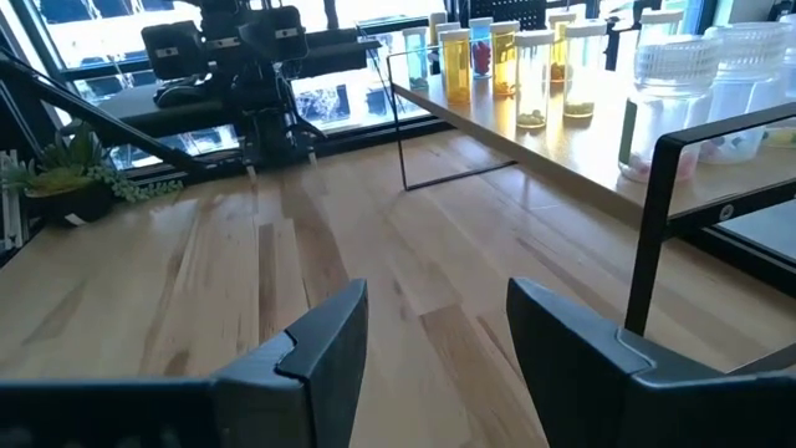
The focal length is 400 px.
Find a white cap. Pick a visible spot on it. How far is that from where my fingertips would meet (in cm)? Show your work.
Where the fingertips would meet: pixel (444, 292), depth: about 10.9 cm
White cap: pixel (585, 29), depth: about 26.5 cm
Ahead = object depth - fingertip depth = 26.5 - 10.9 = 15.6 cm
Right of the fingertips: about 10.9 cm
Down from the fingertips: about -14.8 cm
Distance = sqrt(ahead^2 + right^2 + down^2) = sqrt(15.6^2 + 10.9^2 + (-14.8)^2) = 24.1 cm
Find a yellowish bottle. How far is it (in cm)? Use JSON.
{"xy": [454, 39], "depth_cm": 33.8}
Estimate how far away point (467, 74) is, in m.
0.358
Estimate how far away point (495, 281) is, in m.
0.369
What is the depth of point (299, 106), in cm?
77.3
